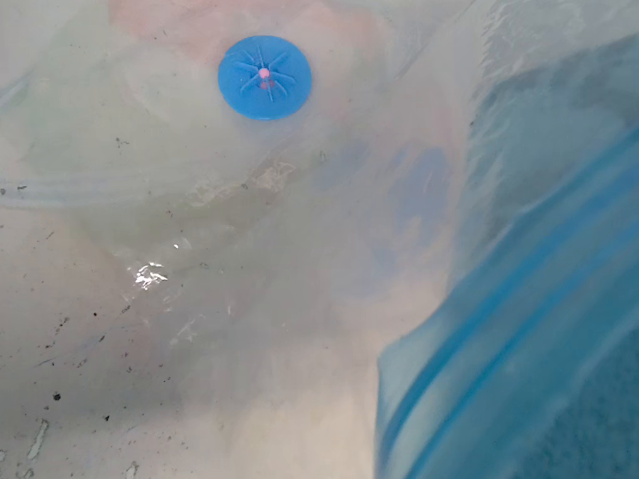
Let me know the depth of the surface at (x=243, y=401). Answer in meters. 0.214
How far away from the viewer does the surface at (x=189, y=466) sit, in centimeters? 20.6
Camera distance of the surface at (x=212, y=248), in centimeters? 23.8
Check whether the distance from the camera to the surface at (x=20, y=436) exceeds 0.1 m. yes
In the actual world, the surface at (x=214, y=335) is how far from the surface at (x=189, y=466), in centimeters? 5.8
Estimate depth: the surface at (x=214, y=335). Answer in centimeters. 22.4
